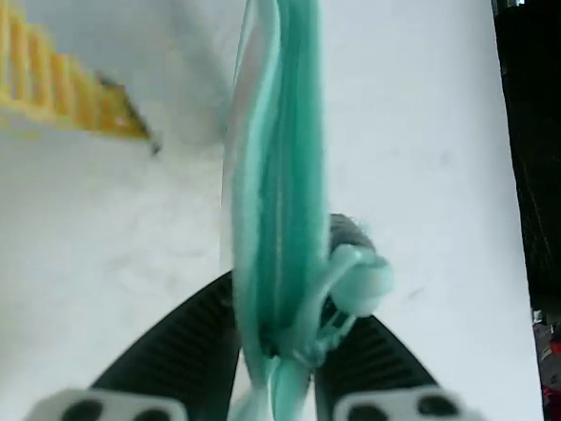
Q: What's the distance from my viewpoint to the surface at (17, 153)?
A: 246mm.
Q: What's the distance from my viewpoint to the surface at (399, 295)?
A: 399mm.
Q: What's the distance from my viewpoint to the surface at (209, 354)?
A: 96mm.
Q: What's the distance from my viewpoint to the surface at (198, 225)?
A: 299mm.
